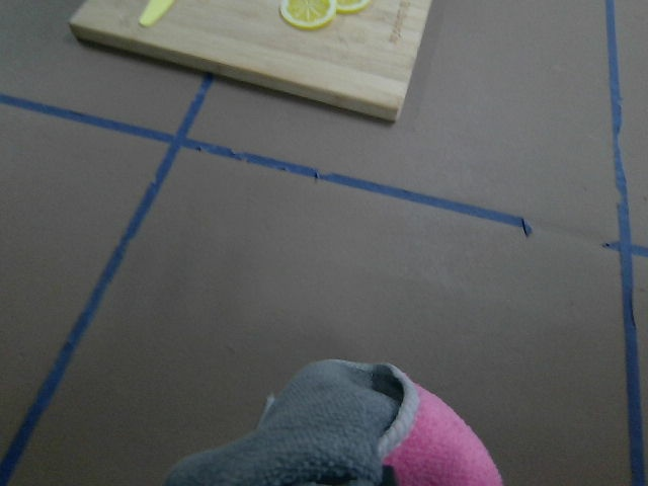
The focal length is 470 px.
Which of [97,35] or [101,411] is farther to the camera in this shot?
[97,35]

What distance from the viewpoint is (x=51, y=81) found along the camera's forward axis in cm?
42.9

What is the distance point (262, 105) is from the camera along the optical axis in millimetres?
435

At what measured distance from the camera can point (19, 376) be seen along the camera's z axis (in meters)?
0.31

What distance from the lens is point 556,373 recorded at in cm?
33.9

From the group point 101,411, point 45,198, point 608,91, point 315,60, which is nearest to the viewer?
point 101,411

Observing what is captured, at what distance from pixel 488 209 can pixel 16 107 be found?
0.42 meters

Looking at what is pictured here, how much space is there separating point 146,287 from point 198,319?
4.7 centimetres

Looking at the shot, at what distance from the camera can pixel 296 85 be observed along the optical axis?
436mm

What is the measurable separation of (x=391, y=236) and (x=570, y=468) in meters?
0.20

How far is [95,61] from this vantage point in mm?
445

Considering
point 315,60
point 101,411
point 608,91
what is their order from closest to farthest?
point 101,411 → point 315,60 → point 608,91

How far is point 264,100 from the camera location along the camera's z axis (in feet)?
1.44

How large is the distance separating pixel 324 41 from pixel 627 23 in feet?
1.18

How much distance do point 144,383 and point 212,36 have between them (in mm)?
325

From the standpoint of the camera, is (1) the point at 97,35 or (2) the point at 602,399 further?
(1) the point at 97,35

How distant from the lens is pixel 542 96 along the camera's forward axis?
18.42 inches

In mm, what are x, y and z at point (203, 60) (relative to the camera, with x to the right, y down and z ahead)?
(-116, -171, 443)

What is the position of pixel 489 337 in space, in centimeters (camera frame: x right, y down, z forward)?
(12.2, 7.1, 34.8)

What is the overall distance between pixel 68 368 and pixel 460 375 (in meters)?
0.27

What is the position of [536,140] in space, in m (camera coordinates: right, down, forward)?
(0.199, -0.095, 0.441)

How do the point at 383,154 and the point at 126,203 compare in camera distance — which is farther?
the point at 383,154

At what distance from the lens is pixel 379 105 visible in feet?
1.42
